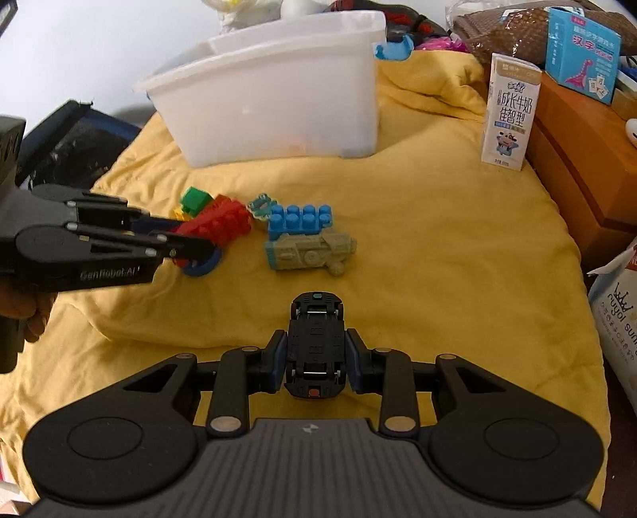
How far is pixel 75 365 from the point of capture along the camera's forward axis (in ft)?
0.599

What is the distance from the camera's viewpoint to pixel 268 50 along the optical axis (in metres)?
0.192

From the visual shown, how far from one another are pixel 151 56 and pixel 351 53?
83.9 centimetres

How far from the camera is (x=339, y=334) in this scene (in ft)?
0.440

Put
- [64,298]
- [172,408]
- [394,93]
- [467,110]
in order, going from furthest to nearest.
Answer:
[394,93] → [467,110] → [64,298] → [172,408]

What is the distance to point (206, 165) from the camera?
0.335 meters

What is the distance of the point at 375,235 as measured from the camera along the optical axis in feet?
0.729

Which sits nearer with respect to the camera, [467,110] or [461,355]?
[461,355]

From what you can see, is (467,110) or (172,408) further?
(467,110)

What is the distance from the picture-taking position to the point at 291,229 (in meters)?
0.215

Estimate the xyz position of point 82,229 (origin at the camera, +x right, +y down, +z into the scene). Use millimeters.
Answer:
(-134, -22, 127)

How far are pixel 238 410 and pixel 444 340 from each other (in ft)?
0.448

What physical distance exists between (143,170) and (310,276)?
1.067 ft

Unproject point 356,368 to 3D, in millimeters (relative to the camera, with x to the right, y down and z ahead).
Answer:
(13, 34, 97)

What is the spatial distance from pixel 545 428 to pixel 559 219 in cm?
22.1

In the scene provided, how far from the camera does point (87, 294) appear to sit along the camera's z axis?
23.1 cm

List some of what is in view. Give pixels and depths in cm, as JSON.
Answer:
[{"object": "black car", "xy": [315, 343], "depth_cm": 13.0}, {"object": "bin", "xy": [271, 104], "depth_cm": 25.2}, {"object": "cloth", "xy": [438, 239], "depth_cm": 20.8}]

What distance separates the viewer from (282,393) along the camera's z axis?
0.158 metres
